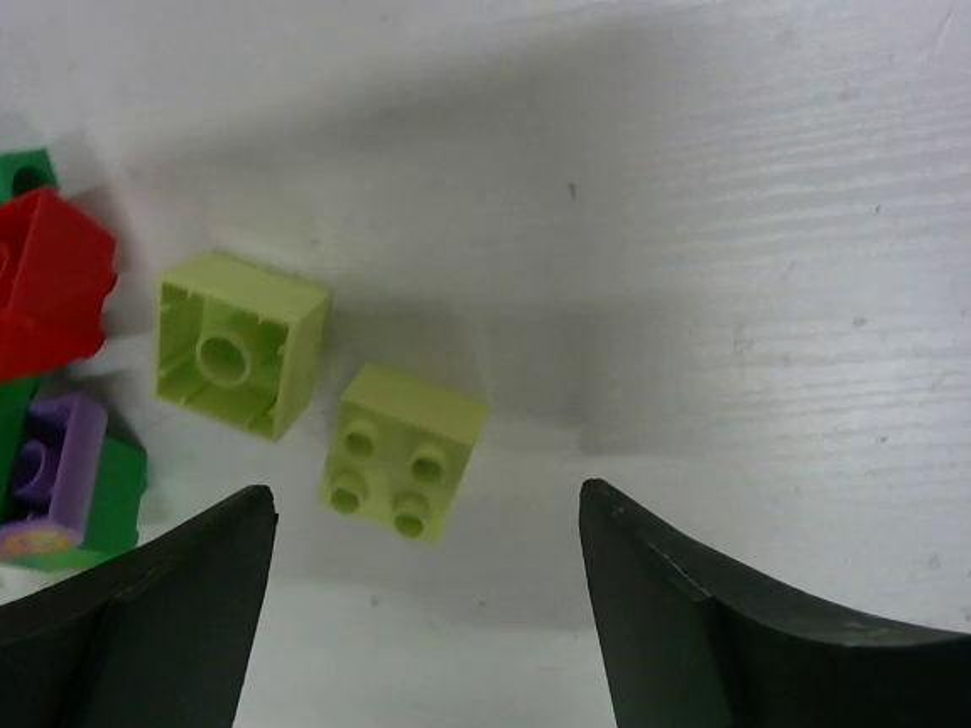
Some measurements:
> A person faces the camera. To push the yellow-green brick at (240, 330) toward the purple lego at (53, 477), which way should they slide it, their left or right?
right
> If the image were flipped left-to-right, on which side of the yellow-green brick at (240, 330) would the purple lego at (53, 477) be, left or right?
right
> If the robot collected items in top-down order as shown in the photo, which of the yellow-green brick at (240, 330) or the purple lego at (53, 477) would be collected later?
the purple lego
